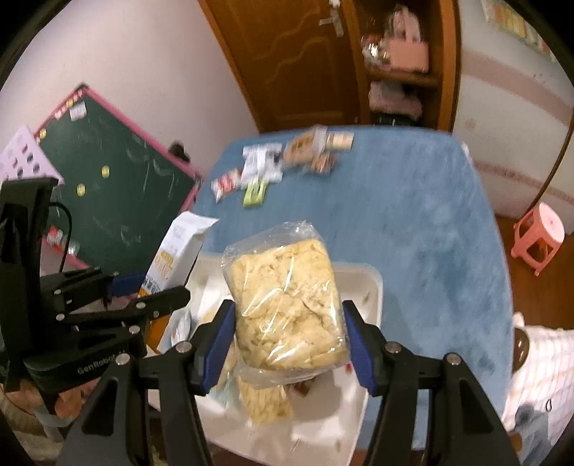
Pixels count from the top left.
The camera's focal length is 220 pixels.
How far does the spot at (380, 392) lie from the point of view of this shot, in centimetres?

The camera is 6.2 centimetres from the spot at (380, 392).

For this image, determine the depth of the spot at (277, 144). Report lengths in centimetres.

The spot at (277, 144) sits about 53.4 centimetres away.

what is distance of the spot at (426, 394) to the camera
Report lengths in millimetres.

Estimated at 200 millimetres.

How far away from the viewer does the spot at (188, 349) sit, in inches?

Depth: 3.0 inches.

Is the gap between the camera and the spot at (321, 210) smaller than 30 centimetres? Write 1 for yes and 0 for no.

0

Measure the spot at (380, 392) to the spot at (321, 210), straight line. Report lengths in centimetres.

~35.3 centimetres

